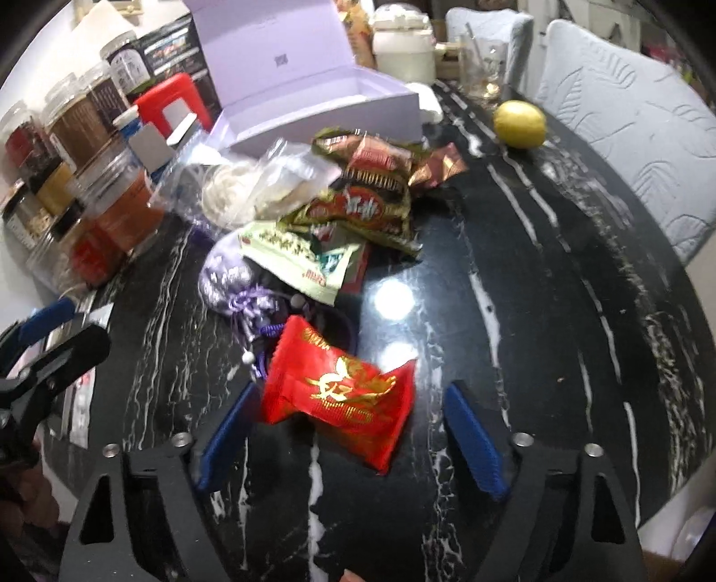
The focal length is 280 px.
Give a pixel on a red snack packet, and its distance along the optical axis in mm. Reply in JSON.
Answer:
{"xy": [340, 394], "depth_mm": 102}

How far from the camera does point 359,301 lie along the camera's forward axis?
161 mm

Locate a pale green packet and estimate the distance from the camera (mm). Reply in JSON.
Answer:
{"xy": [296, 260], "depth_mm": 124}

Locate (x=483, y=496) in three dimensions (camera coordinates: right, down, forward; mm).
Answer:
(61, 89, 95)

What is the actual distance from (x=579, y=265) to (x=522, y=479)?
165mm

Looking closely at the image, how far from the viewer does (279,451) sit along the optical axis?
0.406ft

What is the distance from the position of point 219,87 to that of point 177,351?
401 millimetres

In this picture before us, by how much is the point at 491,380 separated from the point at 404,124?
240 millimetres

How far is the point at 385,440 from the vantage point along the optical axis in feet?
0.35

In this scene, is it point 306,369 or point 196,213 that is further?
point 196,213

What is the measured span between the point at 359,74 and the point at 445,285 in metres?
0.38

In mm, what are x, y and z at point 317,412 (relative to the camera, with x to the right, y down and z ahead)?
(-14, 42, 101)

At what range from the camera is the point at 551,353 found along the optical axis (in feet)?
0.40

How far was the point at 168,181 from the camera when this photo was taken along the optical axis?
17.4 centimetres

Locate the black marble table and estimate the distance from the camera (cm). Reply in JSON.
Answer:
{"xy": [560, 314], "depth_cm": 13.1}

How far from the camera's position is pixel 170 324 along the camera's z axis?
18.1 cm

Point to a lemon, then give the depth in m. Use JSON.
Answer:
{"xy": [519, 123], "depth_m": 0.187}

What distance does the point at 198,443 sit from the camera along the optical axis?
67 mm

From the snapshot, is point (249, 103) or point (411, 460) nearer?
point (411, 460)

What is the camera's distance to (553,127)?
0.25 meters

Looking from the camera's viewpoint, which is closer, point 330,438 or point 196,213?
point 330,438
